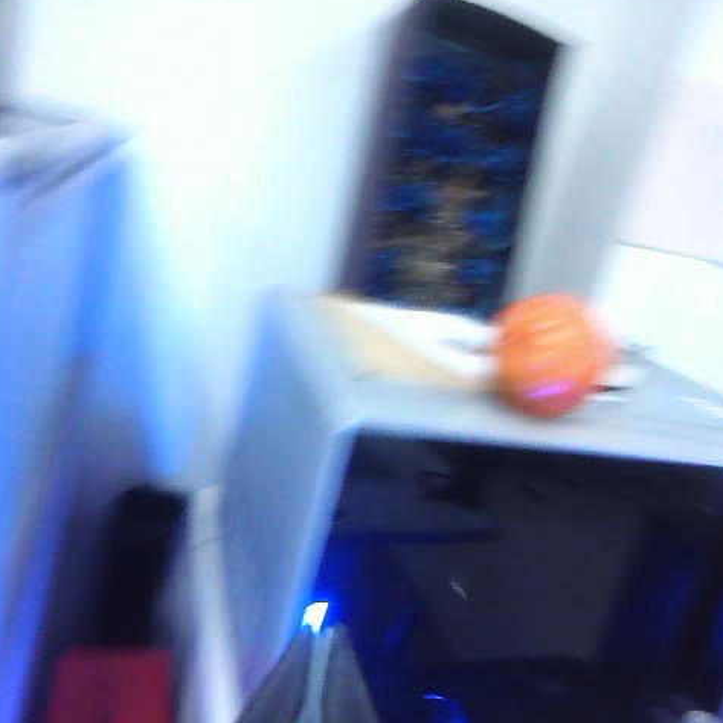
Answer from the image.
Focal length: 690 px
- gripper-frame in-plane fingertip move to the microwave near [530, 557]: right: 9 centimeters, then down: 23 centimeters
